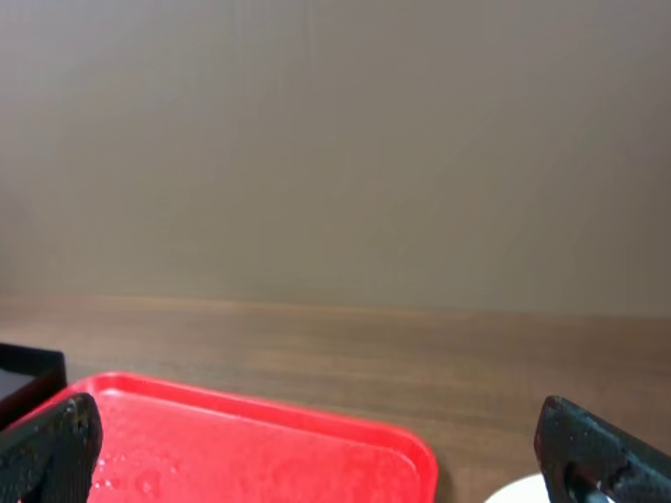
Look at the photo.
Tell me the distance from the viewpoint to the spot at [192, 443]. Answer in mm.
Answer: 414 mm
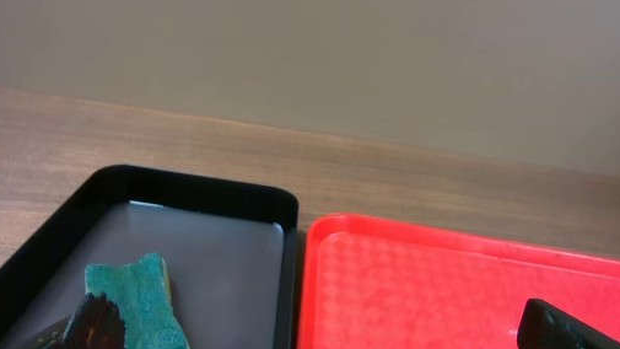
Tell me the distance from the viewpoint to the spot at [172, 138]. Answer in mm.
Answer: 521 mm
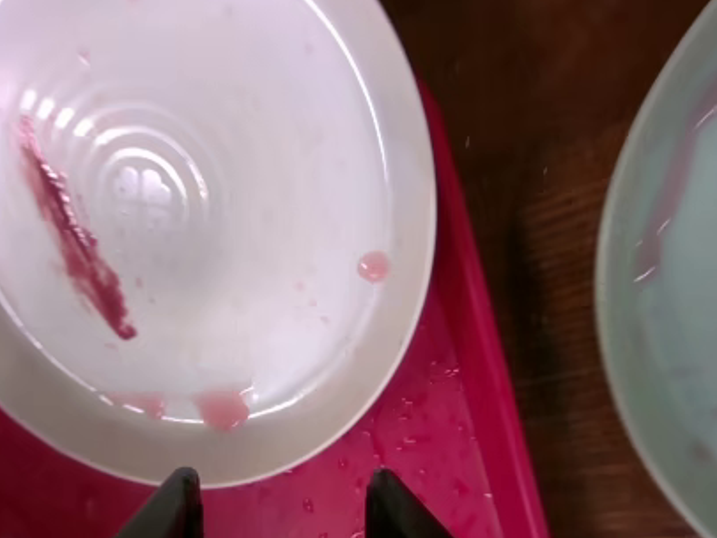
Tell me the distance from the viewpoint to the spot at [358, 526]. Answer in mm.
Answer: 188 mm
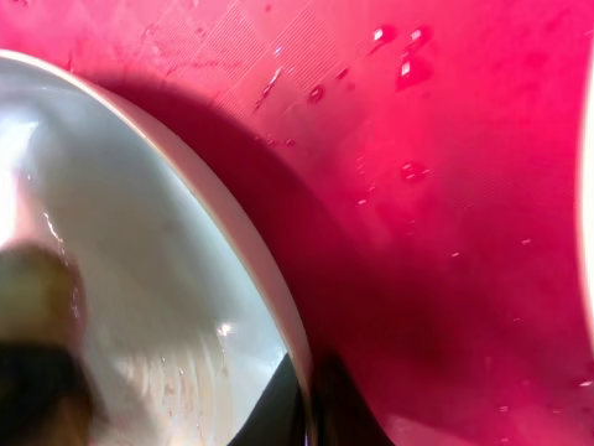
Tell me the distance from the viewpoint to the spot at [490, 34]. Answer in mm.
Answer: 64 mm
